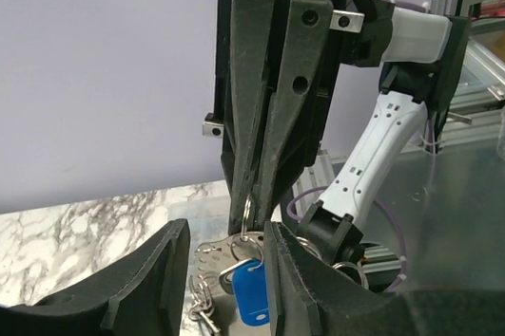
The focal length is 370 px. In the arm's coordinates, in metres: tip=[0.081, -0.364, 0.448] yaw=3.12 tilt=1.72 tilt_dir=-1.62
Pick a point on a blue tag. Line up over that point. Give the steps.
Blue tag: pixel (249, 277)
Spot straight below the gripper: (246, 291)
Gap right in the image ≈ 0.002 m
Gap up in the image ≈ 0.004 m
Image right, in the arm's axes = (cos(yaw), sin(yaw)) = (cos(3.12), sin(3.12)) = (-1.000, 0.022)
Image up, in the arm's axes = (-sin(yaw), cos(yaw)) = (-0.022, -1.000)
Move = gap right × image right + gap up × image up = 0.002 × (-1.000, 0.022) + 0.004 × (-0.022, -1.000) = (-0.002, -0.004) m
New position = tip + move = (0.081, -0.364) + (-0.002, -0.004) = (0.079, -0.368) m
Length of the move = √((-0.002)² + (-0.004)²) = 0.004 m
Already lined up (within 0.02 m)? 0.004 < 0.02, so yes
